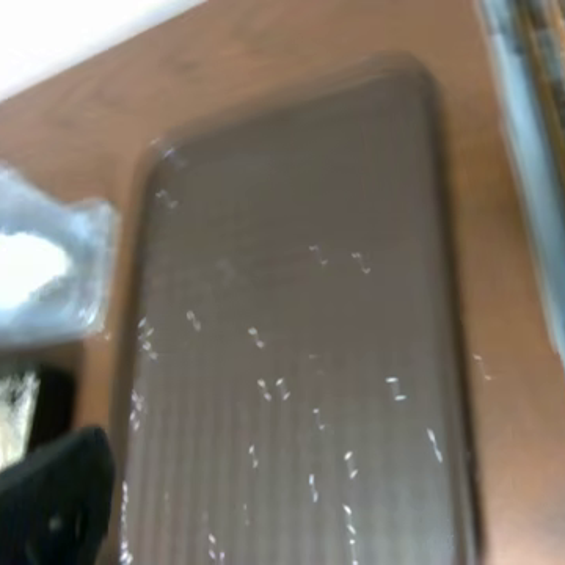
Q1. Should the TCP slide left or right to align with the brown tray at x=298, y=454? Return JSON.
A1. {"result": "left"}

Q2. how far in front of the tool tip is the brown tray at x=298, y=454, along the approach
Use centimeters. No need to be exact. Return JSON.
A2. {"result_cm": 20}

